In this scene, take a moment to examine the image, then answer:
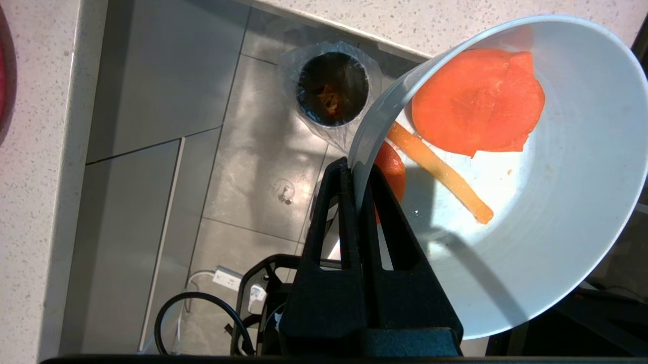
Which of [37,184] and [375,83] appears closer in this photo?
[37,184]

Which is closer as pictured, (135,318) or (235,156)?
(135,318)

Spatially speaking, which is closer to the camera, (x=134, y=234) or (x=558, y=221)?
(x=558, y=221)

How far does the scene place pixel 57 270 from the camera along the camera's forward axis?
375 millimetres

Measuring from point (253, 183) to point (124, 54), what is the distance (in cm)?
79.7

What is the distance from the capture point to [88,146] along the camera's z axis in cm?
40.0

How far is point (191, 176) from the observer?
2.932ft

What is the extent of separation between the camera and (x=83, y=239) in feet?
1.462

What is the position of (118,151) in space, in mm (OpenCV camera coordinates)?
(-299, -51, 474)

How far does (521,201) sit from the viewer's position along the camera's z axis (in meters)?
0.173

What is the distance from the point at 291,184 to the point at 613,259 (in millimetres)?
1296

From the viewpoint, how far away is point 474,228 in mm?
182

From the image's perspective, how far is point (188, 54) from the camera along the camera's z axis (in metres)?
0.616

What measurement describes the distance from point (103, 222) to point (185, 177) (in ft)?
1.199

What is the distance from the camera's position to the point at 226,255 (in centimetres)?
127.0

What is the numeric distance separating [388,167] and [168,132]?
1.986 feet

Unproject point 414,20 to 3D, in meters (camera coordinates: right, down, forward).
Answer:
(0.090, -0.167, 0.329)
